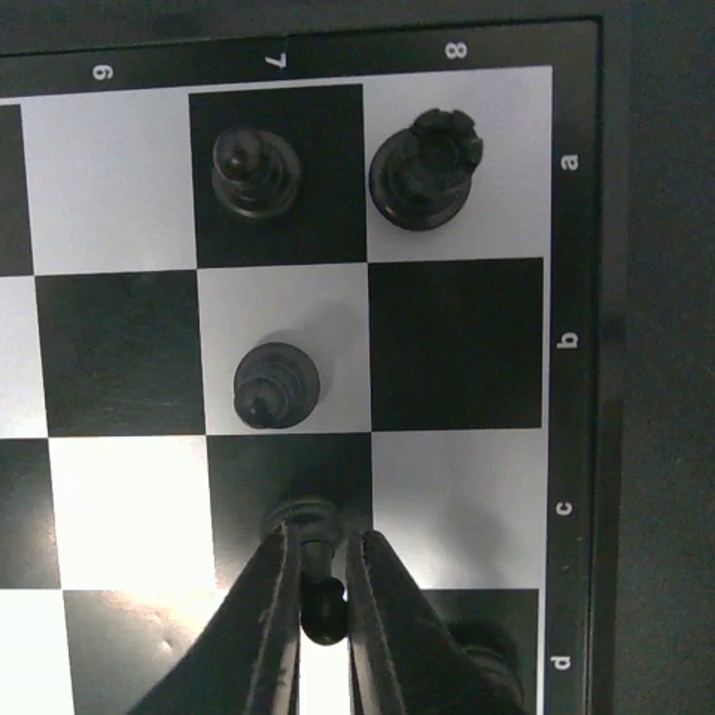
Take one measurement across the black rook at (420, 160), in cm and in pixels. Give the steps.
Physical span ≈ 1.7 cm
Edge pixels: (394, 134), (464, 204)
Apparent span = √((464 - 394)² + (204 - 134)²) = 99 px
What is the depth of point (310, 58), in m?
0.103
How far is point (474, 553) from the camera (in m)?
0.111
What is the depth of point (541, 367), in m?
0.107
